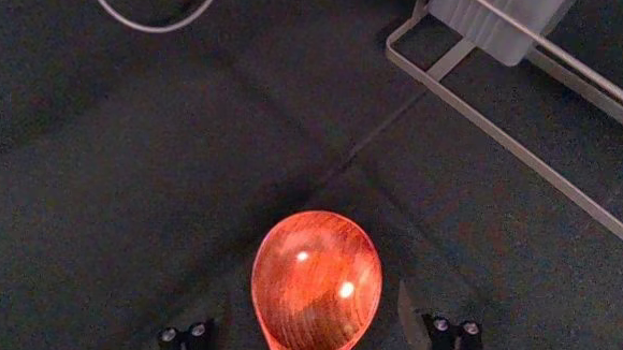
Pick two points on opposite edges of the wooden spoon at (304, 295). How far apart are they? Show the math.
Real size ≈ 5.9 cm
Edges: (253, 301), (380, 288)
Size in the image = √((380 - 253)² + (301 - 288)²) = 128 px
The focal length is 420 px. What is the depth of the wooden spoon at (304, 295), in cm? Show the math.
Depth = focal length × real size / size in the image = 420 × 5.9 / 128 = 19.4 cm
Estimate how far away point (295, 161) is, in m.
0.252
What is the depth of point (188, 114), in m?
0.270
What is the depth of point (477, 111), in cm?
25.8
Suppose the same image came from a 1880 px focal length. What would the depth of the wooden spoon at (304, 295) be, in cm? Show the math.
Depth = focal length × real size / size in the image = 1880 × 5.9 / 128 = 86.7 cm
